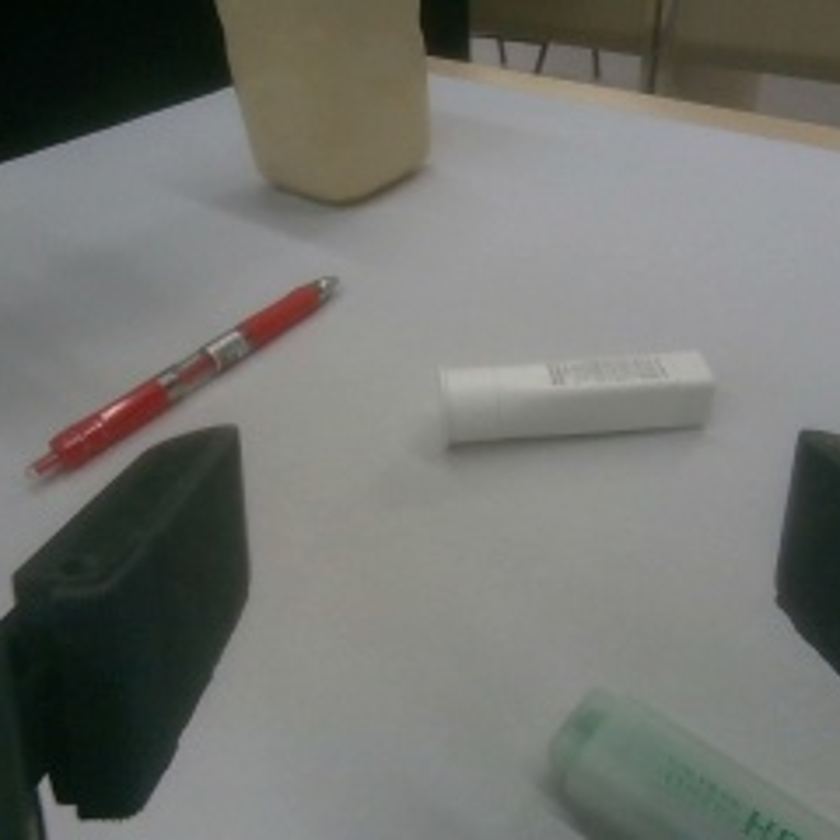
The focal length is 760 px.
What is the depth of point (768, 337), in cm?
29.4
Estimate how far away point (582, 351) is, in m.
0.295
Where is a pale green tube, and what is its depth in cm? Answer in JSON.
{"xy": [652, 785], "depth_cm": 15.2}
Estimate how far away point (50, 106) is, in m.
0.761
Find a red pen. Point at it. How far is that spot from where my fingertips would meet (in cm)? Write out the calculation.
Where the fingertips would meet: pixel (503, 464), depth ≈ 11.2 cm
Red pen: pixel (113, 425), depth ≈ 26.8 cm
Forward = object depth − fingertip depth = 26.8 − 11.2 = 15.6 cm
Right of the fingertips ≈ -12.5 cm
Down from the fingertips ≈ -0.5 cm
Total distance = √(forward² + right² + down²) = √(15.6² + (-12.5)² + (-0.5)²) = 20.0 cm
